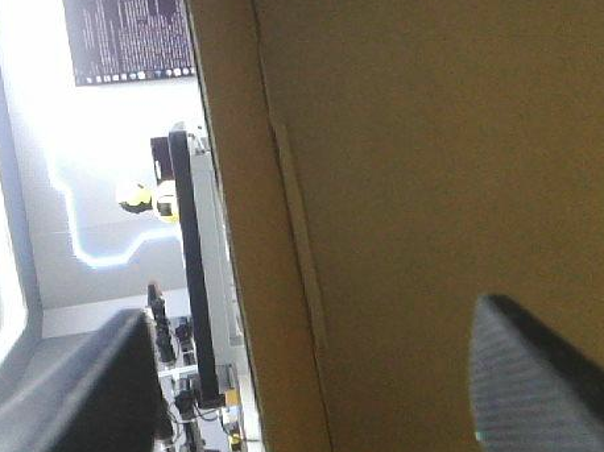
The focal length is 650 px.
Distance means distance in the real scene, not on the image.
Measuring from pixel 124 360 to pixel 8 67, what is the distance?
5.02m

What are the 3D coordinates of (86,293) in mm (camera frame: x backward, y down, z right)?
(-5019, 505, -1633)

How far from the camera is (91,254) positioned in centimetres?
496.9

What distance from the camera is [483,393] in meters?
0.11

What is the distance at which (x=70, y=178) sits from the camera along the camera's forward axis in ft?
15.80

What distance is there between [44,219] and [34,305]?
64.4cm

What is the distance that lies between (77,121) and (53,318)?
1.49 meters

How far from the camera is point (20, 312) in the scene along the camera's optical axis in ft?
15.80

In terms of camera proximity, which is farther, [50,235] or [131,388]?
[50,235]

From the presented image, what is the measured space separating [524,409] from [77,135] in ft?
16.45

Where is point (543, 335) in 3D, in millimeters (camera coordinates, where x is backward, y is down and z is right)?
(-101, 17, 37)

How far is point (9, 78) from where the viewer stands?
456.5cm

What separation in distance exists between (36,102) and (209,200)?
10.901 ft

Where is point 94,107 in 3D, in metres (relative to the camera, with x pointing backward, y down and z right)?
(-4.764, -0.876, -1.527)

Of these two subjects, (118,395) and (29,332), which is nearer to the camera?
(118,395)

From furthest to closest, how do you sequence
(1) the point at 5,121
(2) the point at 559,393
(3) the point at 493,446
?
(1) the point at 5,121 → (3) the point at 493,446 → (2) the point at 559,393

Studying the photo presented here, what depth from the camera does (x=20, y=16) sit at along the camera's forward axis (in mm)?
4498

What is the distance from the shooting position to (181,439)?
6.257 feet

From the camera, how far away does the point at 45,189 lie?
4.79m

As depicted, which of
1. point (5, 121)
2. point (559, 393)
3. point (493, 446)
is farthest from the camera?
point (5, 121)

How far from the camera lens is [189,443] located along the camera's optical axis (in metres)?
1.89

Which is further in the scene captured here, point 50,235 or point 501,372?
point 50,235

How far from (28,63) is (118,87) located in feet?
2.04
